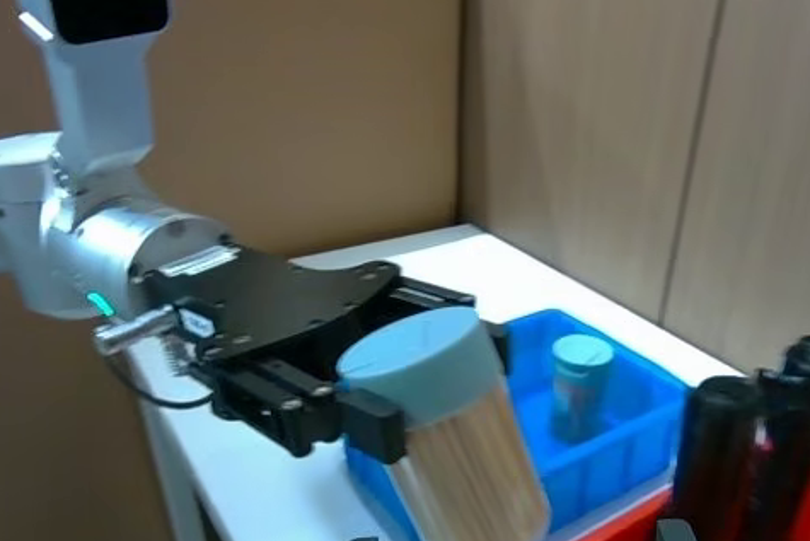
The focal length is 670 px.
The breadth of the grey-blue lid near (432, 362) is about 4.1 cm.
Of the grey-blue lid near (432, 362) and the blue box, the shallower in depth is the grey-blue lid.
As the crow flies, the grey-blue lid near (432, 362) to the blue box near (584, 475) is 29.1 cm.
